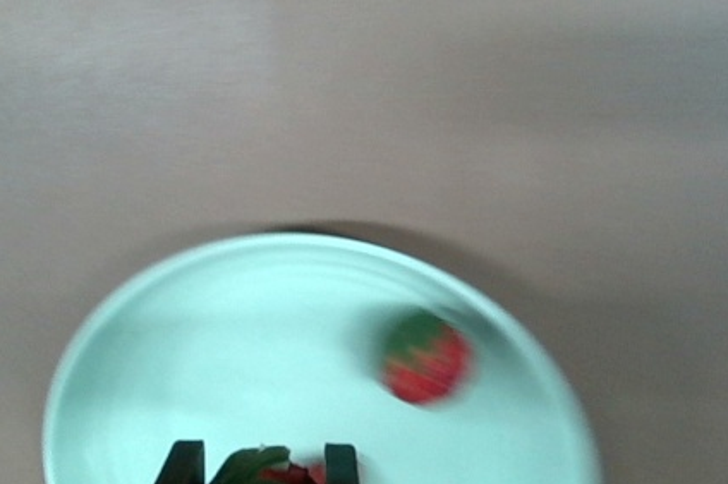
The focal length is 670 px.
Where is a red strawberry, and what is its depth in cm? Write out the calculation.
Pixel: (426, 359)
Edges: (396, 395), (449, 325)
Span in pixels = sqrt((449 - 396)^2 + (395 - 325)^2) = 88 px
Actual span: about 2.9 cm
Depth = focal length * actual span / span in pixels = 670 * 2.9 / 88 = 22.1 cm
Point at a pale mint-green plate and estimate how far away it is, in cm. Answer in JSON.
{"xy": [236, 345], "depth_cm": 25.5}
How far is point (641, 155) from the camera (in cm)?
21.8
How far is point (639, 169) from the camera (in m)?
0.219
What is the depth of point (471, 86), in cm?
22.0
